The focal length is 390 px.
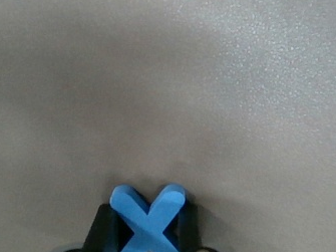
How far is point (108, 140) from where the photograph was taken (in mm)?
153

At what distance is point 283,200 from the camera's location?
158 mm

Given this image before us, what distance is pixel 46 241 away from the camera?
0.161 metres

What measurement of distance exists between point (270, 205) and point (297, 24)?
72mm

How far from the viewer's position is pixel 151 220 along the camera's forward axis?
0.498ft

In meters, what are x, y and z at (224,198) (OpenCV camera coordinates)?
(0.022, 0.028, 0.158)

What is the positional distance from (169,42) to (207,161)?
48 mm

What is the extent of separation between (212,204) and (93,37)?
8.0 cm

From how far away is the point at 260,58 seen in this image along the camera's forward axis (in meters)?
0.146

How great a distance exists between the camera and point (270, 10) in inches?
5.62

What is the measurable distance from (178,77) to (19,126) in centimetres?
6.4

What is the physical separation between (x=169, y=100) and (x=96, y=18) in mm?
41

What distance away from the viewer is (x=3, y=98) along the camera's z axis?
0.489 ft

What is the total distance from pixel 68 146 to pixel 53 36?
0.139ft

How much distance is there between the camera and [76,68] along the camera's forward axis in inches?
5.79

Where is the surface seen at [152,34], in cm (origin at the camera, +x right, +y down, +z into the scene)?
(-0.6, -3.5, 14.4)

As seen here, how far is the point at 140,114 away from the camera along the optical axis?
15.1cm

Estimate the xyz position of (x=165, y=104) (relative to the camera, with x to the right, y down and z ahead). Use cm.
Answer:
(-0.1, -0.8, 15.0)
